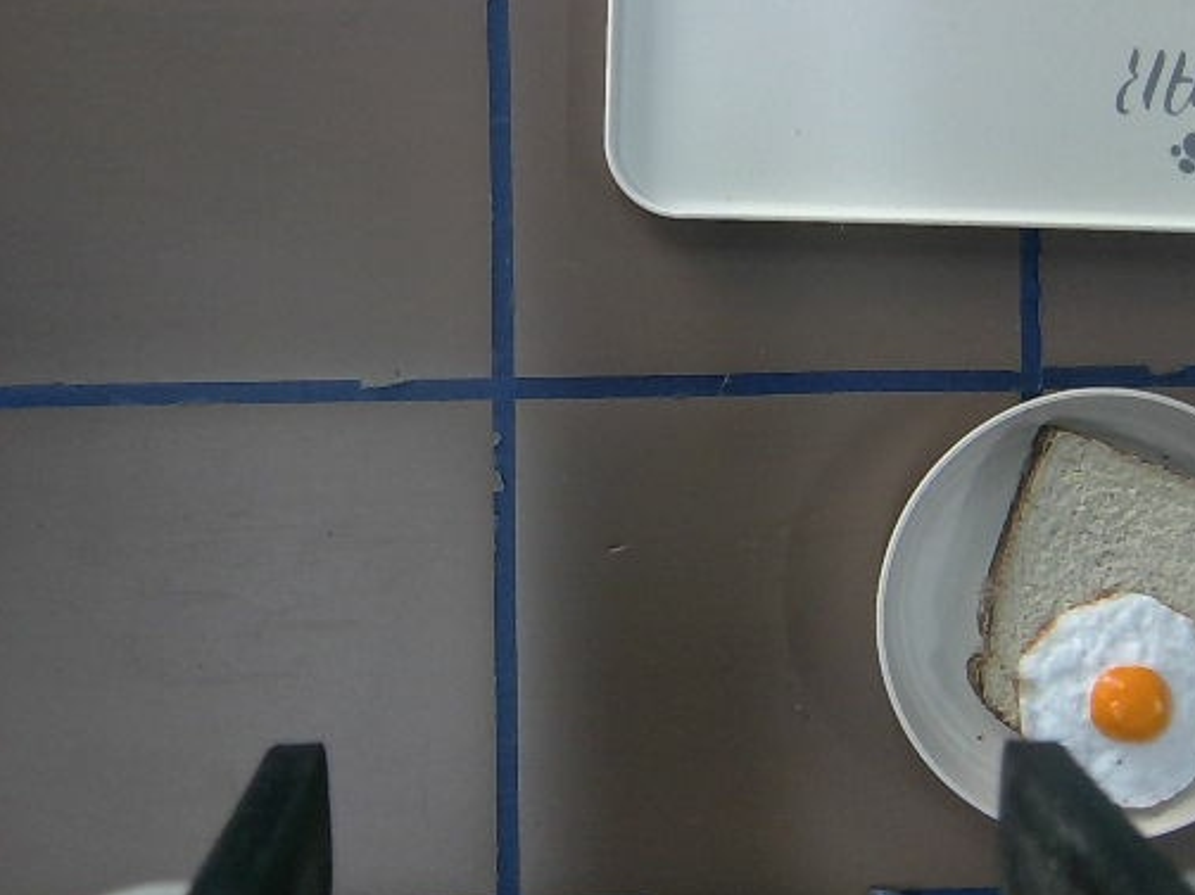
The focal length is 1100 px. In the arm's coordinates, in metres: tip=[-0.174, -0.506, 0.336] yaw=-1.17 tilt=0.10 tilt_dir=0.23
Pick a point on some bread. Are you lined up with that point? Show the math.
Bread: at (1103, 521)
Spot straight below the gripper: (586, 497)
Error right in the picture ≈ 0.226 m
Error up in the picture ≈ -0.011 m
Picture right, in the arm's axes = (cos(yaw), sin(yaw)) = (cos(-1.17), sin(-1.17)) = (0.390, -0.921)
Picture up, in the arm's axes = (-sin(yaw), cos(yaw)) = (0.921, 0.390)
Move = error right × picture right + error up × picture up = 0.226 × (0.390, -0.921) + (-0.011) × (0.921, 0.390) = (0.078, -0.212) m
New position = tip + move = (-0.174, -0.506) + (0.078, -0.212) = (-0.096, -0.718) m
Length of the move = √(0.078² + (-0.212)²) = 0.226 m
Lined up (within 0.02 m)? 0.226 ≥ 0.02, so no
